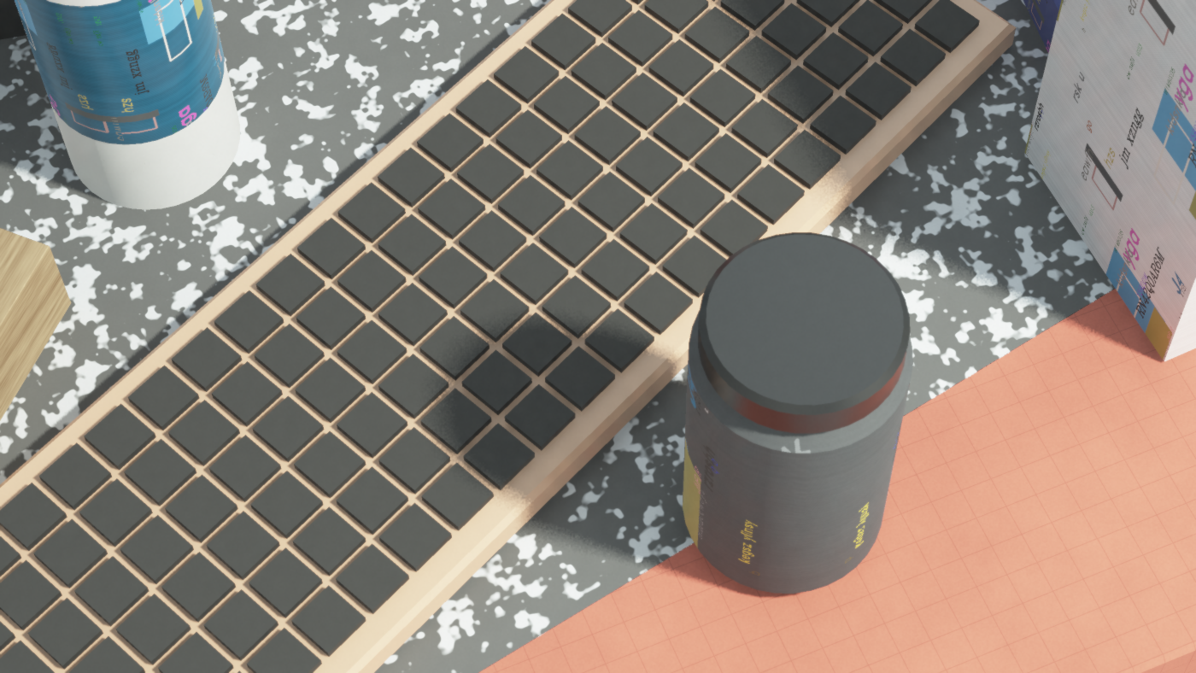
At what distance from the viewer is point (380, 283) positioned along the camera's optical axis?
830mm

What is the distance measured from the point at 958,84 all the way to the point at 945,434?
13.2 cm

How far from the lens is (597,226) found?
0.840m

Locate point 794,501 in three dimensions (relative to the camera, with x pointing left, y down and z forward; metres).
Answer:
(-0.057, 0.048, 0.729)

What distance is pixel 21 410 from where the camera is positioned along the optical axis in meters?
0.828

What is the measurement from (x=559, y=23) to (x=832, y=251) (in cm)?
20.7

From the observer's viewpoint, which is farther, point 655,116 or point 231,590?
point 655,116

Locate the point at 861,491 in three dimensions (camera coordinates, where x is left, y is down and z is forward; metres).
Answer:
(-0.077, 0.045, 0.737)

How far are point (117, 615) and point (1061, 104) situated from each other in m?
0.345

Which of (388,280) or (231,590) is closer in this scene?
(231,590)

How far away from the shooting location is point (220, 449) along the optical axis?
0.803 metres

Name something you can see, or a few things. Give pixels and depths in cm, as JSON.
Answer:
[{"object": "jar", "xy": [794, 410], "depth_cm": 68.8}]

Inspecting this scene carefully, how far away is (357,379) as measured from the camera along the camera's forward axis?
2.678ft

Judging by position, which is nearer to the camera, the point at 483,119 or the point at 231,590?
the point at 231,590

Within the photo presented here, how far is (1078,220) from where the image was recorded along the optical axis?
85.2cm

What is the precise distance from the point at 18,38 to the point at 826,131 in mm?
291

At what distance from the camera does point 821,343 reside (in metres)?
0.696

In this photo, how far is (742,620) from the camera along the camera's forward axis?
2.587 ft
